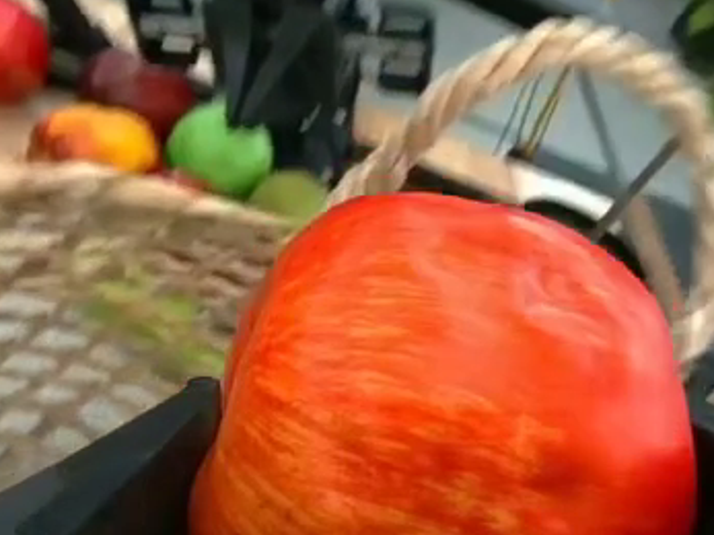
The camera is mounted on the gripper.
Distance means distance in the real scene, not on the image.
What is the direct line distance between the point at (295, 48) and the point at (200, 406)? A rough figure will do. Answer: 12 inches or so.
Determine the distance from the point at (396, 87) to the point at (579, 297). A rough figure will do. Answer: The distance is about 14 inches.
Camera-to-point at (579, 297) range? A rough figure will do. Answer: Roughly 3 inches.
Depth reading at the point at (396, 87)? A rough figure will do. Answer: Close to 16 inches.
